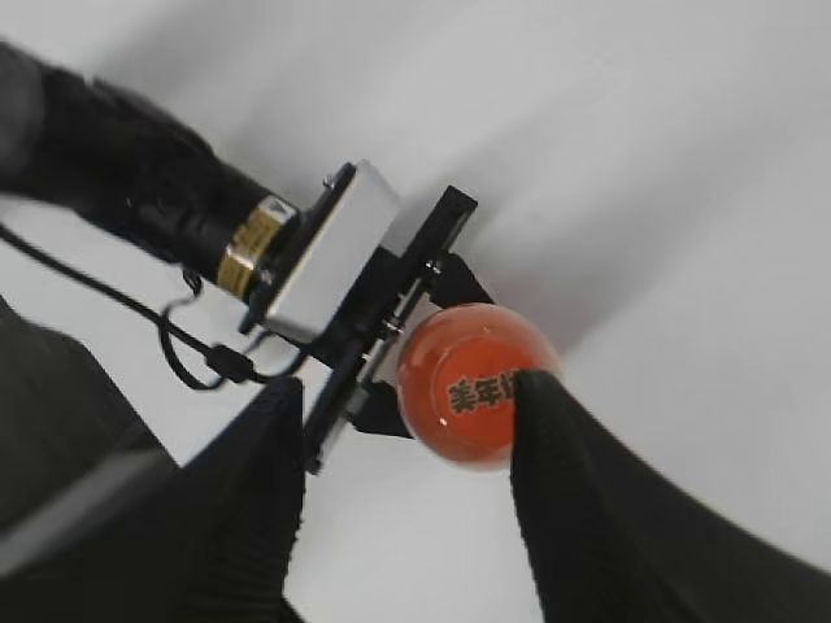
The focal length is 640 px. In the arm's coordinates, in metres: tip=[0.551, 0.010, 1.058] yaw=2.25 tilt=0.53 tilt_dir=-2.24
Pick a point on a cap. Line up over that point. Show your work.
Cap: at (470, 387)
Going straight down, the gripper lands at: (434, 396)
Error right in the picture: about 0.010 m
Error up in the picture: about 0.002 m
Picture right, in the arm's axes = (cos(yaw), sin(yaw)) = (cos(2.25), sin(2.25)) = (-0.628, 0.778)
Picture up, in the arm's axes = (-sin(yaw), cos(yaw)) = (-0.778, -0.628)
Move = error right * picture right + error up * picture up = 0.010 * (-0.628, 0.778) + 0.002 * (-0.778, -0.628) = (-0.008, 0.007) m
Target = tip + move = (0.551, 0.010) + (-0.008, 0.007) = (0.543, 0.017) m
Distance to move = sqrt((-0.008)^2 + 0.007^2) = 0.011 m
Lined up before moving (within 0.02 m)? 0.011 < 0.02, so yes
